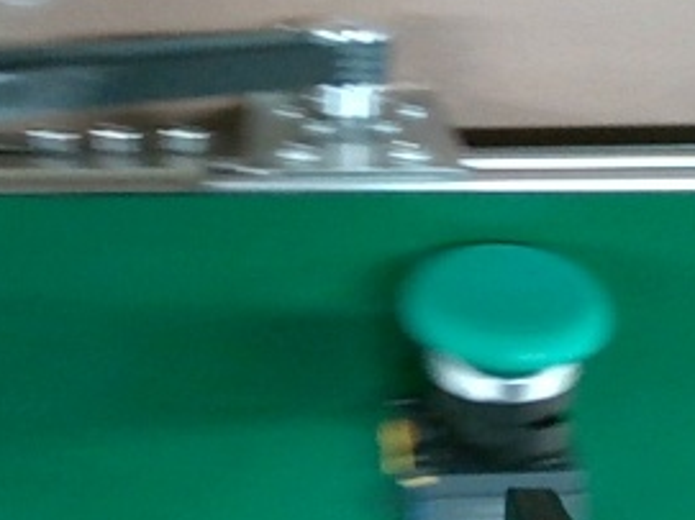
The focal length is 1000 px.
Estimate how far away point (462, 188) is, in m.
0.211
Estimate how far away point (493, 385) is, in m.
0.210
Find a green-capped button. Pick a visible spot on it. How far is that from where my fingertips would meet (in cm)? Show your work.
Where the fingertips would meet: at (217, 514), depth ≈ 16.4 cm
Green-capped button: at (514, 308), depth ≈ 20.9 cm
Ahead = object depth - fingertip depth = 20.9 - 16.4 = 4.5 cm
Right of the fingertips ≈ 6.0 cm
Down from the fingertips ≈ -2.7 cm
Total distance = √(ahead² + right² + down²) = √(4.5² + 6.0² + (-2.7)²) = 8.0 cm
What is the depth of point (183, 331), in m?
0.223
